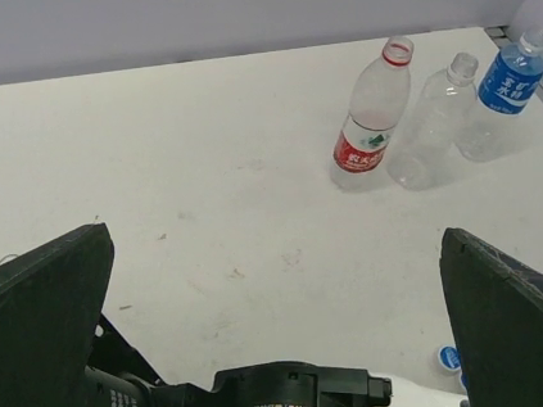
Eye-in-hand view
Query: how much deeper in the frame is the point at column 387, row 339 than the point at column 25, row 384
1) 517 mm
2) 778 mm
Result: 1) 517 mm
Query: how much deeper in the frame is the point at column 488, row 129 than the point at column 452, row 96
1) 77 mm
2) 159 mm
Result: 2) 159 mm
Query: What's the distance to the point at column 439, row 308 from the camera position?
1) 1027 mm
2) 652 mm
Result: 2) 652 mm
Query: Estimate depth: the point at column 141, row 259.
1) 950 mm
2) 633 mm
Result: 2) 633 mm
